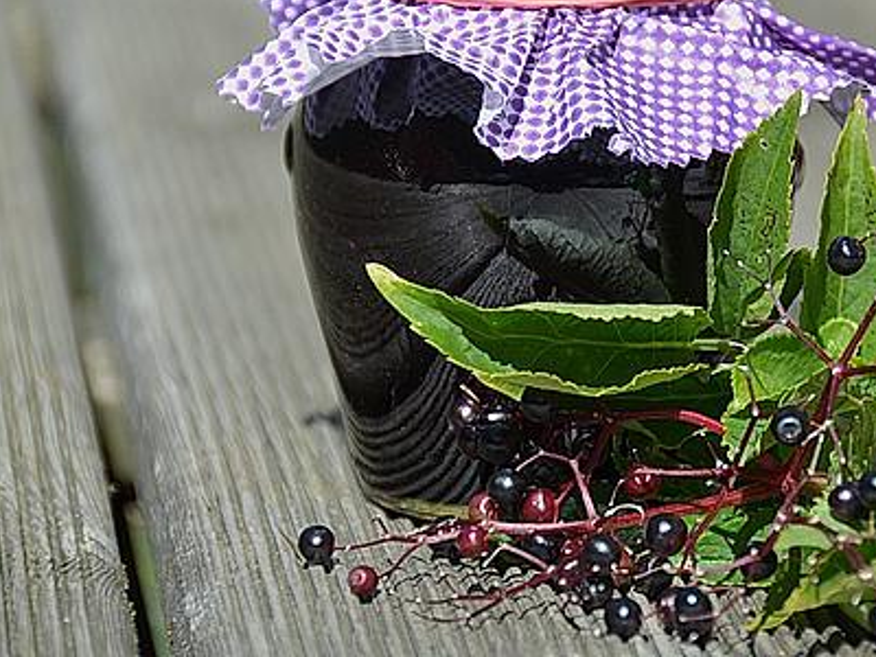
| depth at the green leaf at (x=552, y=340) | 23.8 in |
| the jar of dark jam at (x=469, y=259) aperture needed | 3.5 in |
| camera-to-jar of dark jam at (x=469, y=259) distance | 24.6 in |
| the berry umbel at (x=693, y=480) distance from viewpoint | 25.4 in |
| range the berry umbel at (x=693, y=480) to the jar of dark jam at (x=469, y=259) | 2.7 in |
